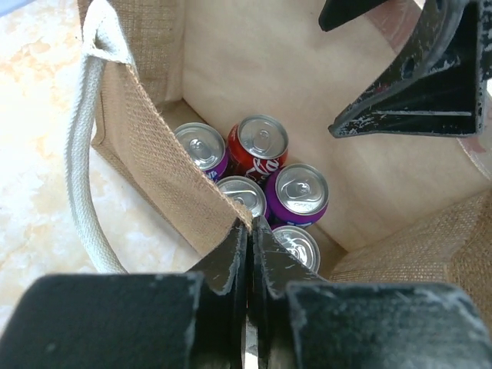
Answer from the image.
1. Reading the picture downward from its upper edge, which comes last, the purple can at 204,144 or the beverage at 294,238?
The beverage.
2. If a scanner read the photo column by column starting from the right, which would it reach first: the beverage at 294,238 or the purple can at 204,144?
The beverage.
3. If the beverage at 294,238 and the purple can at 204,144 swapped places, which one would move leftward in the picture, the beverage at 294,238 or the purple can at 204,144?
The beverage.
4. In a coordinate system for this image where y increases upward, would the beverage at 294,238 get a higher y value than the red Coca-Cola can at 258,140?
No.
